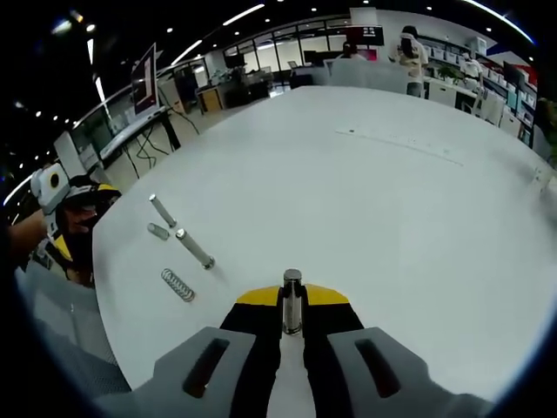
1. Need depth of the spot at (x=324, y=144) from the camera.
13 in or so.
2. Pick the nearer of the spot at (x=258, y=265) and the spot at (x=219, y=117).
The spot at (x=258, y=265) is in front.
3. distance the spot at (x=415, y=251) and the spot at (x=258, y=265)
~6 in
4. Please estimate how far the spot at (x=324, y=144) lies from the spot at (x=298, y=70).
~182 in
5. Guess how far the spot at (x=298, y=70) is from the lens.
144 in from the camera.
